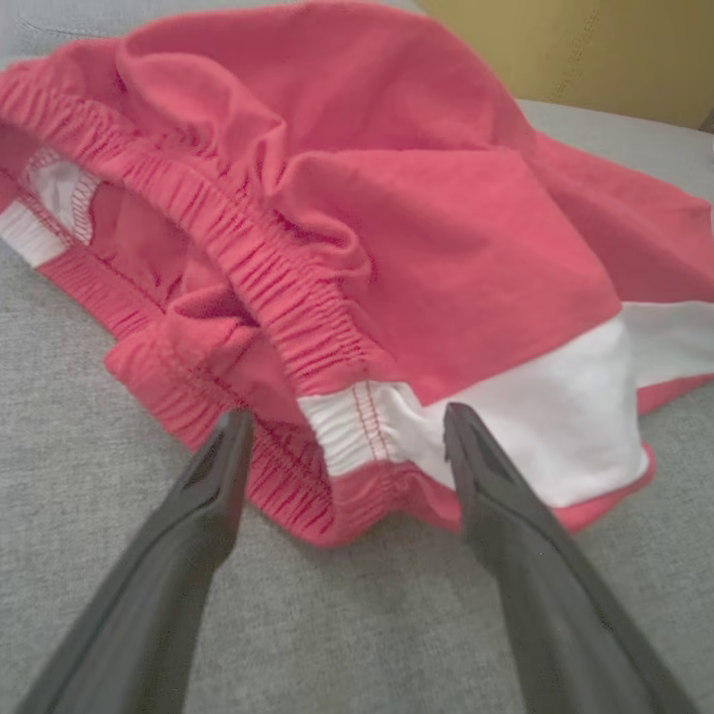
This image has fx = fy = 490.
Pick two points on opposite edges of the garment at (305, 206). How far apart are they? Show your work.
Actual span ≈ 18.8 cm
Edges: (109, 39), (637, 487)
Span in the image = √((637 − 109)² + (487 − 39)²) = 692 px
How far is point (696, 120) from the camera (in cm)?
67.6
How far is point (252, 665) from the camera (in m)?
0.115
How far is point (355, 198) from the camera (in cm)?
11.8
